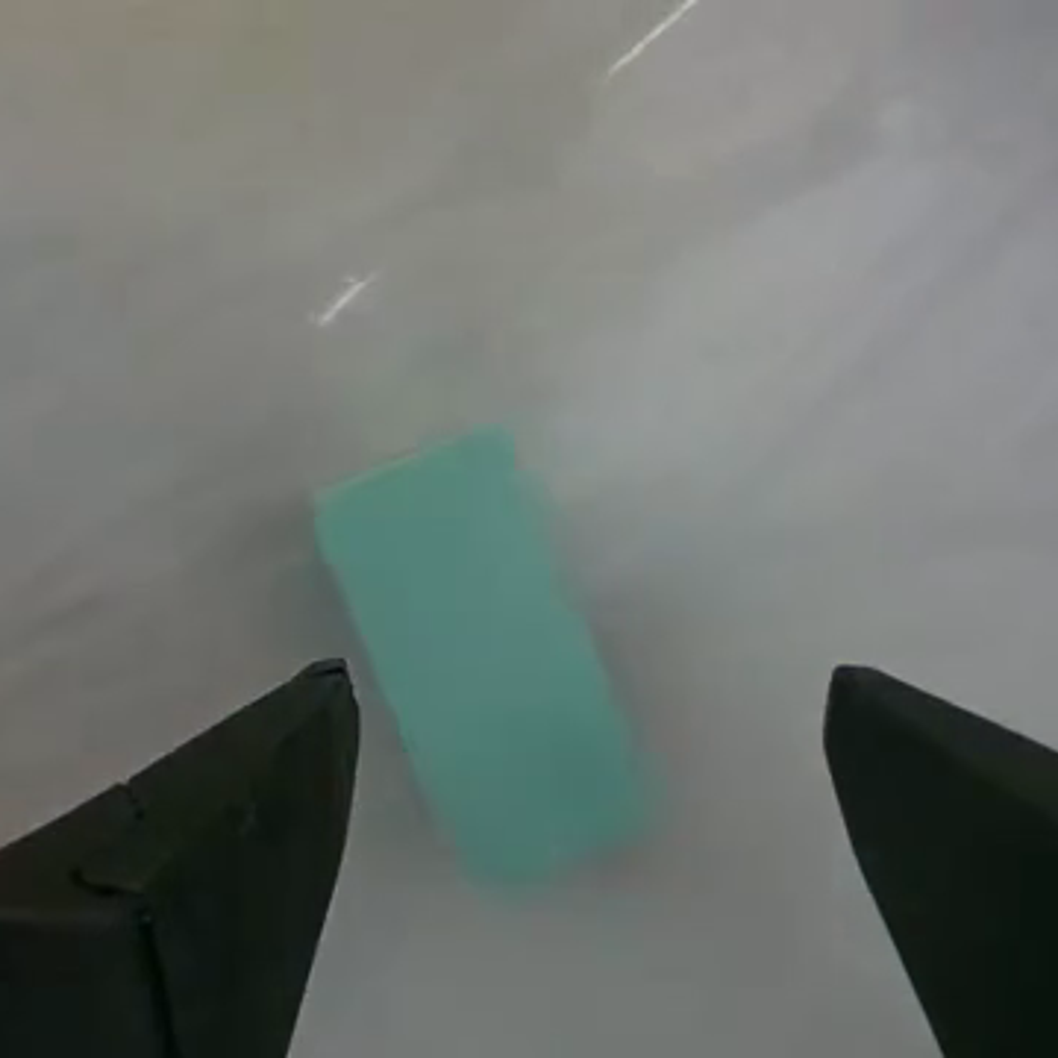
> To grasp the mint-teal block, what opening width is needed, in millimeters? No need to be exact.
About 28 mm
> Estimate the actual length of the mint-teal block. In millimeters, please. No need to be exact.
About 58 mm
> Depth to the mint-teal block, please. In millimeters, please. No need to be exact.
About 126 mm
